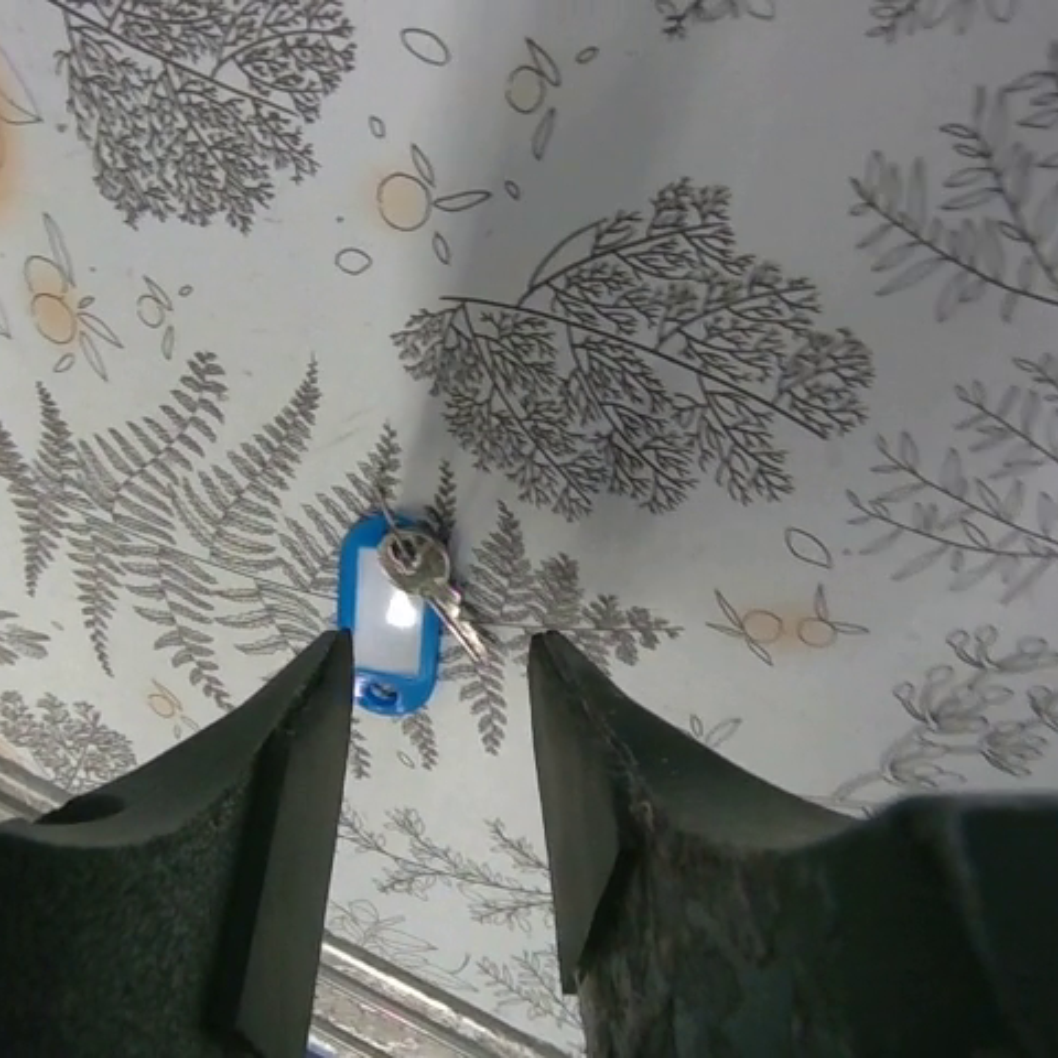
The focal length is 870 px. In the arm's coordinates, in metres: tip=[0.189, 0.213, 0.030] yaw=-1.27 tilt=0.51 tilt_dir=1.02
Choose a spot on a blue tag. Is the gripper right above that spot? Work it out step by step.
Blue tag: pixel (391, 627)
Where the gripper would land: (485, 579)
Error right in the picture ≈ -0.020 m
Error up in the picture ≈ -0.014 m
Picture right, in the arm's axes = (cos(yaw), sin(yaw)) = (cos(-1.27), sin(-1.27)) = (0.296, -0.955)
Picture up, in the arm's axes = (-sin(yaw), cos(yaw)) = (0.955, 0.296)
Move = error right × picture right + error up × picture up = -0.020 × (0.296, -0.955) + (-0.014) × (0.955, 0.296) = (-0.019, 0.015) m
New position = tip + move = (0.189, 0.213) + (-0.019, 0.015) = (0.170, 0.228) m
Length of the move = √((-0.019)² + 0.015²) = 0.024 m
Lined up (within 0.02 m)? 0.024 ≥ 0.02, so no
